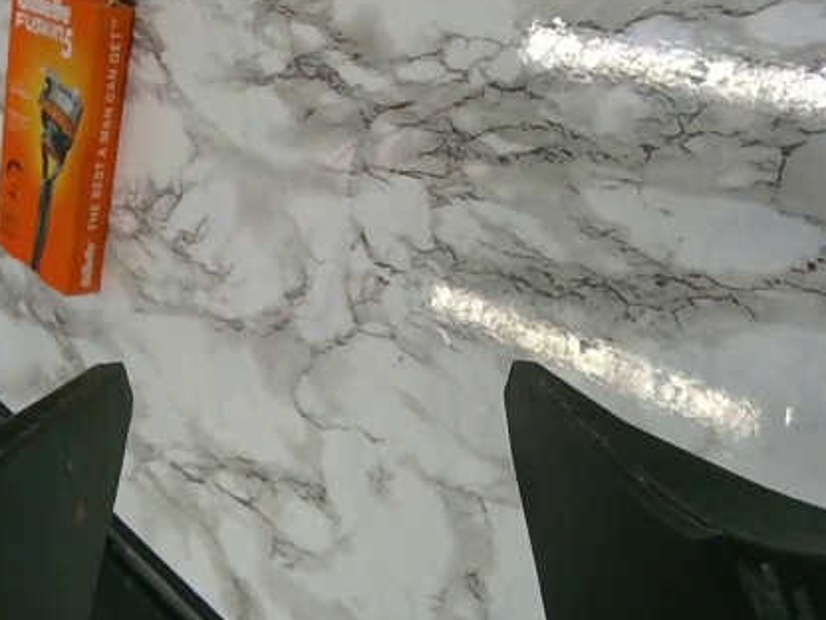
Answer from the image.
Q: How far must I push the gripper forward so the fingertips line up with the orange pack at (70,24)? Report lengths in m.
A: Looks like 0.318 meters.
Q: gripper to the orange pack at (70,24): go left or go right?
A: For the orange pack at (70,24), it's left.
